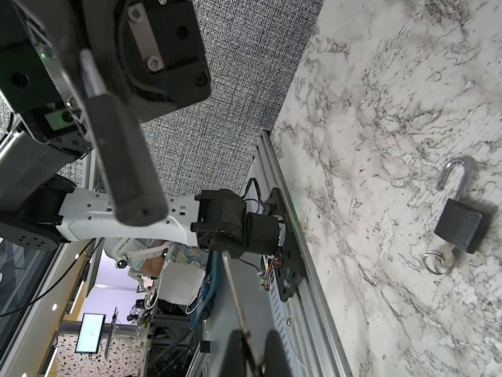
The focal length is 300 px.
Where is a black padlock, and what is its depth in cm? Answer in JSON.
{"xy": [462, 224], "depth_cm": 21.2}
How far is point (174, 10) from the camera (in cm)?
15.4
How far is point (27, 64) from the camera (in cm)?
13.7
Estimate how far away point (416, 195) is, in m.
0.27
